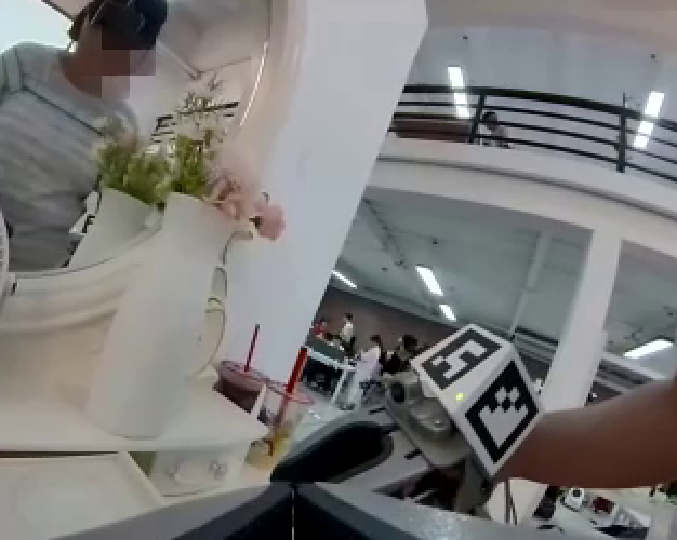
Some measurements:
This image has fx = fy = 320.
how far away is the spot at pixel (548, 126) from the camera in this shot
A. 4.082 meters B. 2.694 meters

B

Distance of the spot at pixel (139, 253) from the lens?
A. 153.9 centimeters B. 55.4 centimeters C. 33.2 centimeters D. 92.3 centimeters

C

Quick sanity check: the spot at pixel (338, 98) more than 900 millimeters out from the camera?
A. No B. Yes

A

